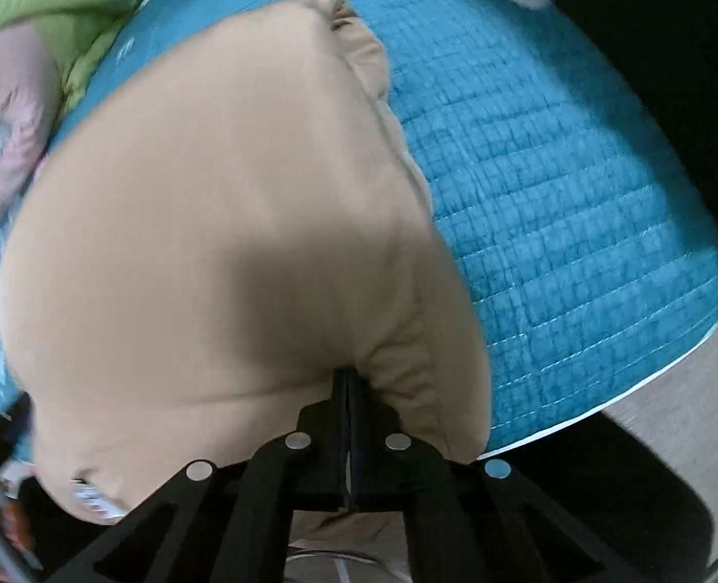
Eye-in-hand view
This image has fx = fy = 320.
Q: please estimate depth for the spot at [506, 261]
[millimetres] Roughly is fine. Tell me briefly.
A: 123mm.
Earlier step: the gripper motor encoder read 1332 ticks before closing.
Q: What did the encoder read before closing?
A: The encoder read 1332 ticks before closing.
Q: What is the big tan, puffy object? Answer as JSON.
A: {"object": "pillow or cushion"}
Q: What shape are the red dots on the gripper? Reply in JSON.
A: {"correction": "the dots on the gripper are not red; they are pale grey, white or bluish", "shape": "round"}
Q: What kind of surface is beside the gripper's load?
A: It is a quilted blue cover with stitched lines.
Q: Where along the depth axis is the spot at [179, 296], counting from the camera? [millimetres] Roughly is fine. Tell me briefly.
A: Close to 142mm.
